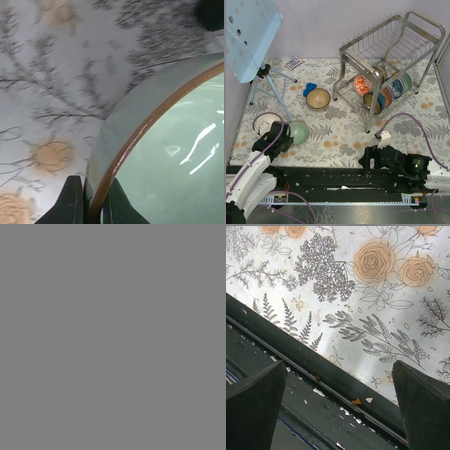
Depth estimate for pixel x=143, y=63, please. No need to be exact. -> Approximately 183 mm.
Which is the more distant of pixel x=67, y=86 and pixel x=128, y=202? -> Pixel x=67, y=86.
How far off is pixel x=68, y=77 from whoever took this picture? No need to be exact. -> Approximately 169 mm.
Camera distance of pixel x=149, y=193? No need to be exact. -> Approximately 164 mm.
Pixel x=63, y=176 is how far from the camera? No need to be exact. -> Approximately 183 mm.
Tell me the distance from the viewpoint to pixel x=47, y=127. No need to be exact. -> Approximately 172 mm.
